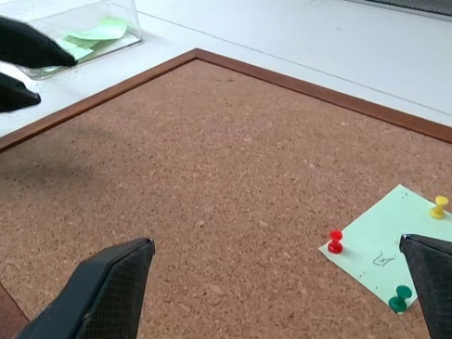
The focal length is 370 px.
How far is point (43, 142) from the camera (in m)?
0.284
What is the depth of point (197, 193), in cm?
22.8
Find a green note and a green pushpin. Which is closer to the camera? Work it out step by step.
Green note: at (370, 257), depth ≈ 18.6 cm
Green pushpin: at (397, 303), depth ≈ 16.4 cm
Comparison: 16.4 < 18.6
Closer: green pushpin
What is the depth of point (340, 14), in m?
0.491
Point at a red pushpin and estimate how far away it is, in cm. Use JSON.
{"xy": [335, 247], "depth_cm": 18.9}
